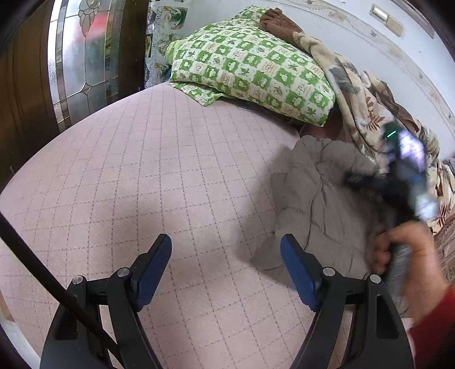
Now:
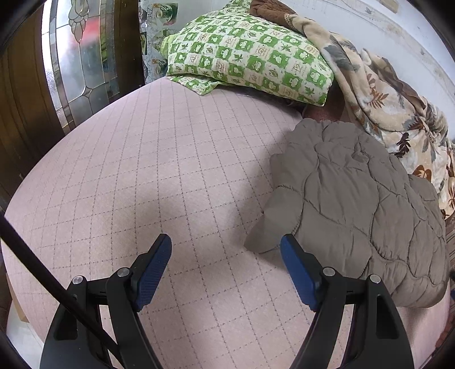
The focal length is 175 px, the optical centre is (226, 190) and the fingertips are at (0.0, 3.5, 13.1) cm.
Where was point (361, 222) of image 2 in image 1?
[360, 242]
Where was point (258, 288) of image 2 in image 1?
[261, 302]
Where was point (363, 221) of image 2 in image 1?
[361, 240]
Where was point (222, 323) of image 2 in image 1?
[227, 336]
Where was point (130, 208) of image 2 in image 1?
[132, 218]
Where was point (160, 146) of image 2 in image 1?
[163, 155]
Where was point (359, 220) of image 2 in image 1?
[358, 240]
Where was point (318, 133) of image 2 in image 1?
[318, 151]
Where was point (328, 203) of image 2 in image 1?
[332, 224]
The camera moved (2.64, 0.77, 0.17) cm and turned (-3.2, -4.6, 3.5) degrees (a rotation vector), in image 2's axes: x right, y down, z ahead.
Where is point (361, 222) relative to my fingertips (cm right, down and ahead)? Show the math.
Same point in image 1: (360, 242)
Lens distortion: too large to triangulate
Estimated depth ≈ 14.6 cm
Right of the camera ≈ 14.7 cm
Down from the camera ≈ 3.5 cm
Offset = (right, down, depth) − fingertips = (14.7, 3.5, 14.6) − (0.0, 3.5, 13.1) = (14.7, 0.0, 1.5) cm
Between the fingers? no
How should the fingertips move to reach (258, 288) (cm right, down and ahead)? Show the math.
Same point in image 1: (261, 302)
Lens distortion: too large to triangulate
Estimated depth ≈ 17.6 cm
Right of the camera ≈ 3.7 cm
Down from the camera ≈ 11.3 cm
Offset = (right, down, depth) − fingertips = (3.7, 11.3, 17.6) − (0.0, 3.5, 13.1) = (3.7, 7.8, 4.5) cm
Between the fingers? no
